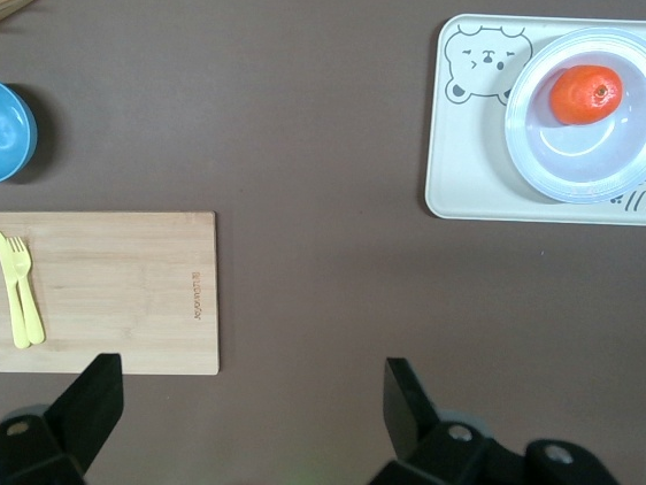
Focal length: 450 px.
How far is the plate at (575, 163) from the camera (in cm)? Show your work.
Actual span ≈ 22.5 cm
Edge pixels: (575, 31), (575, 202)
Span in the image = 202 − 31 = 171 px
Distance from the camera = focal length × actual span ÷ span in the image = 450 × 22.5 ÷ 171 = 59.2 cm
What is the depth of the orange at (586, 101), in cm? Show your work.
Actual span ≈ 7.0 cm
Edge pixels: (586, 66), (586, 123)
Span in the image = 123 − 66 = 57 px
Distance from the camera = focal length × actual span ÷ span in the image = 450 × 7.0 ÷ 57 = 55.3 cm
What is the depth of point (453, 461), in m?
0.094
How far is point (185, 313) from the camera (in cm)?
63.2
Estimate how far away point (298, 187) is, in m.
0.614
